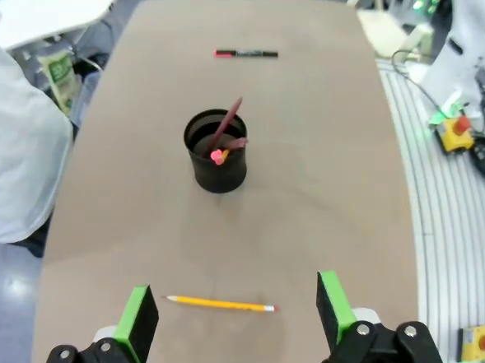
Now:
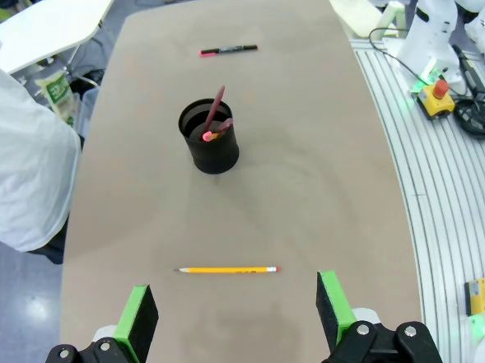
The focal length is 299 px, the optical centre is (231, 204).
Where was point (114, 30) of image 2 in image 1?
[125, 15]
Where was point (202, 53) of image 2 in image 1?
[217, 53]
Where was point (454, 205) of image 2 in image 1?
[460, 248]
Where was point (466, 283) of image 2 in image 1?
[460, 329]
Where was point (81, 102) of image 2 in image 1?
[82, 85]
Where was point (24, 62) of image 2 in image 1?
[29, 37]
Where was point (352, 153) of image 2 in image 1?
[369, 187]
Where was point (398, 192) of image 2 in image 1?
[411, 235]
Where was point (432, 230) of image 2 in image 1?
[435, 273]
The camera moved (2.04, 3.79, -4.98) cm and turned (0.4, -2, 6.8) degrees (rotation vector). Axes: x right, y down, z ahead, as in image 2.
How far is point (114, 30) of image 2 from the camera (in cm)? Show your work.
Same point in image 1: (125, 15)
Lens distortion: too large to triangulate
Depth: about 221.0 cm
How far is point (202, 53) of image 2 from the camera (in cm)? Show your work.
Same point in image 1: (217, 53)
Lens distortion: too large to triangulate
Depth: about 62.4 cm
